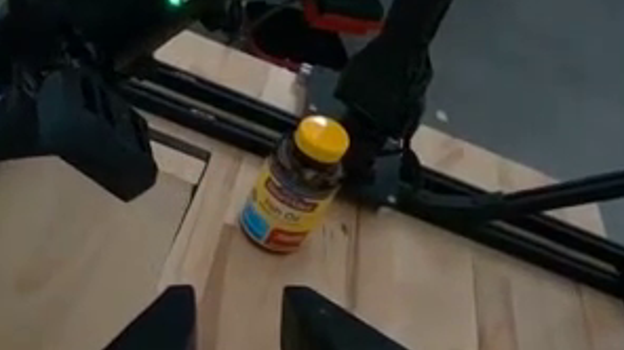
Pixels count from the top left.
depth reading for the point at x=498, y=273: 0.807 meters
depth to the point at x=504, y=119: 2.893 meters
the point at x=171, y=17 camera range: 0.297 meters
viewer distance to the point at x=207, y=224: 0.673 meters
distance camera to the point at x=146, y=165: 0.273 meters
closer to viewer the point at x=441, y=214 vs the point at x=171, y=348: The point at x=171, y=348
